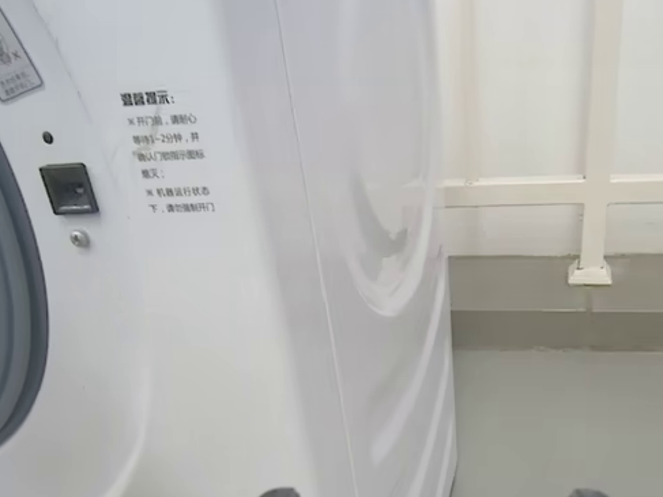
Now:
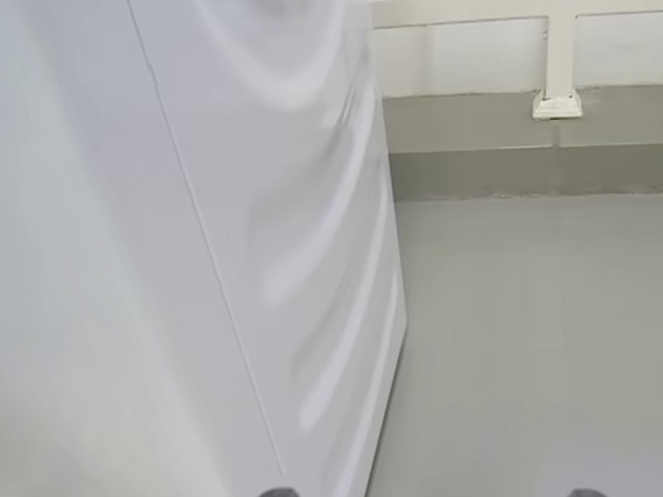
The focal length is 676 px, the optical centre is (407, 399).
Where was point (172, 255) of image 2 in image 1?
[327, 438]
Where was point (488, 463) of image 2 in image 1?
out of view
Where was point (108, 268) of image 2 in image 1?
[289, 449]
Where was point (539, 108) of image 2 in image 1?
[574, 275]
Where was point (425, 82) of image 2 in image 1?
[473, 245]
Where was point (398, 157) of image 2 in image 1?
[454, 317]
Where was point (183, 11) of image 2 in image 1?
[345, 272]
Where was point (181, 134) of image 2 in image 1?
[339, 353]
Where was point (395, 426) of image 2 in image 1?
out of view
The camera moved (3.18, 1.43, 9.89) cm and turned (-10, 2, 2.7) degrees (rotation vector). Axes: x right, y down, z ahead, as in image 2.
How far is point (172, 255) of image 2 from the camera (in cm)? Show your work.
Match in image 1: (327, 438)
Lens distortion: small
Corrected for the turn = (327, 438) rotated by (10, -2, -2.7) degrees = (302, 324)
Parallax in x = 302 - 172 = 130 px
Pixels from centre = 302 - 407 = -105 px
Depth = (focal length * move right - pixels from centre * move ahead) / parallax = (676 * 3.18 - (-105) * 9.89) / 130 = (2149.68 - (-1038.45)) / 130 = 3188.13 / 130 = 24.5 cm
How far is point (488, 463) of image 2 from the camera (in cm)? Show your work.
Match in image 1: out of view, so can't triangulate
Estimated depth ~ 59.5 cm
